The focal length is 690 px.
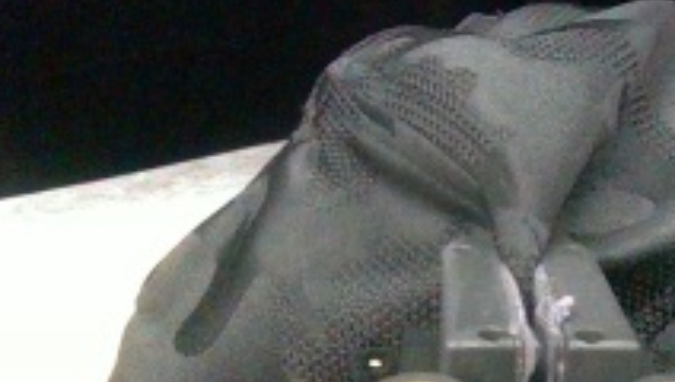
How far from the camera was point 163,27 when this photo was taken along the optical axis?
1.270m

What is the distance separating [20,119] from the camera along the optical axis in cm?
126.5

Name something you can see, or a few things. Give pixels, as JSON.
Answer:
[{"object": "black mesh cap", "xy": [517, 233]}]

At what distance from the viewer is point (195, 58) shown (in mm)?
1326

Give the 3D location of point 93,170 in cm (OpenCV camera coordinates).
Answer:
(-44.5, -3.3, 137.9)

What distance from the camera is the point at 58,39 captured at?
1215 mm

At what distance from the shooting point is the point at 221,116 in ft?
4.664

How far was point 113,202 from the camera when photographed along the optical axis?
132.5 cm

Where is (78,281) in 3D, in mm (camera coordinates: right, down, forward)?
(-173, 63, 497)

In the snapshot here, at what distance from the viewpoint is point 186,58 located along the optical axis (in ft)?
4.329

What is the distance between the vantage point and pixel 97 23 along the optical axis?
48.13 inches

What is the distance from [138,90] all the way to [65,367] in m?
0.947
